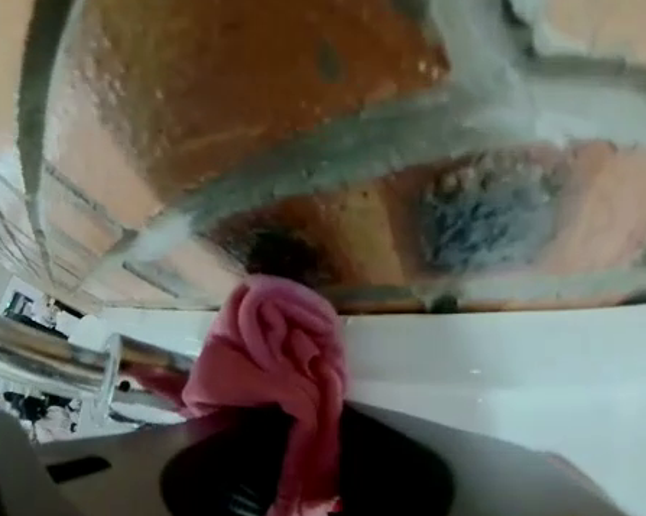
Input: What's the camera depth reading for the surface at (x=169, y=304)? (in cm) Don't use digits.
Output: Seventeen centimetres.
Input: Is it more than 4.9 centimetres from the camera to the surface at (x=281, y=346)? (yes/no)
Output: Yes.
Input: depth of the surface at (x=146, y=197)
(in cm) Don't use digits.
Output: Six centimetres.
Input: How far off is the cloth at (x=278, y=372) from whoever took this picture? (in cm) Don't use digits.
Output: Nine centimetres.
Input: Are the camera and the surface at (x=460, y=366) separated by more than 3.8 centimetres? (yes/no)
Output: Yes.
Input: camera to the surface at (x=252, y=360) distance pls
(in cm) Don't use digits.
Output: Nine centimetres.
